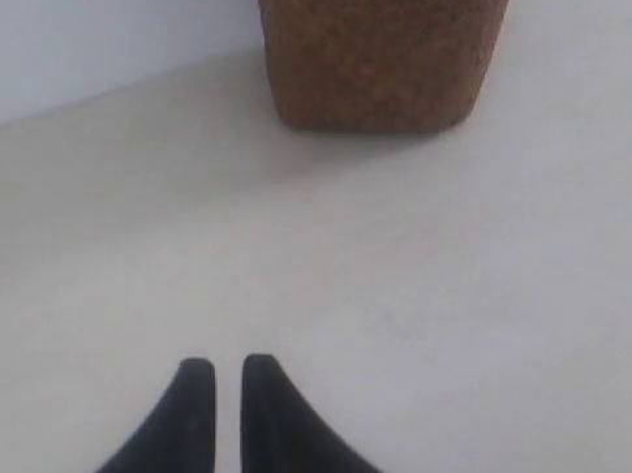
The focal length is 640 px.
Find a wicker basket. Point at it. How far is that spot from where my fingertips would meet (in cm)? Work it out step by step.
Where the fingertips would meet: at (235, 427), depth ≈ 12.0 cm
Wicker basket: at (375, 51), depth ≈ 46.4 cm
Forward = object depth - fingertip depth = 46.4 - 12.0 = 34.4 cm
Right of the fingertips ≈ 10.6 cm
Down from the fingertips ≈ -18.0 cm
Total distance = √(forward² + right² + down²) = √(34.4² + 10.6² + (-18.0)²) = 40.2 cm
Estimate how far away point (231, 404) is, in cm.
10.1
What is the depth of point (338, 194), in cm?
50.9
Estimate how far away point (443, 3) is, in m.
0.427
